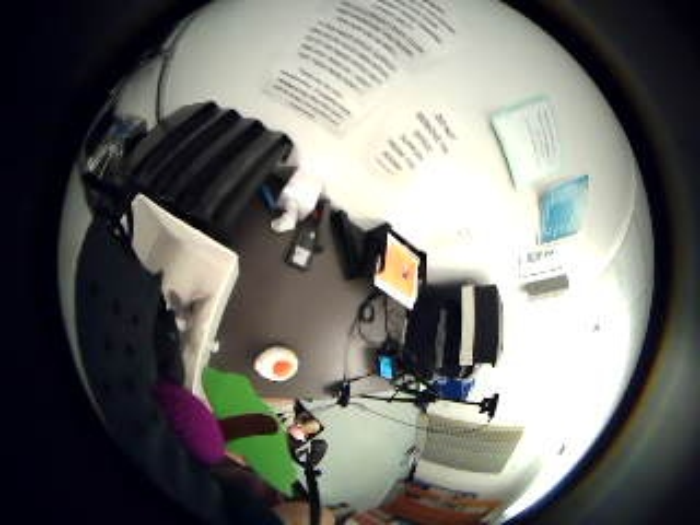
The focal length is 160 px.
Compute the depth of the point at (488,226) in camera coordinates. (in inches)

Approximately 23.5 inches.

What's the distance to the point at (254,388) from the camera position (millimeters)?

Approximately 361 millimeters.

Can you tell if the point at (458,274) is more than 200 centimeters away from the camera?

No

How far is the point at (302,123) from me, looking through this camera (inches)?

15.3 inches, roughly.

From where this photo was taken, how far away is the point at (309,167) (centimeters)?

That's 53.2 centimeters.

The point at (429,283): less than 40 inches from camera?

No

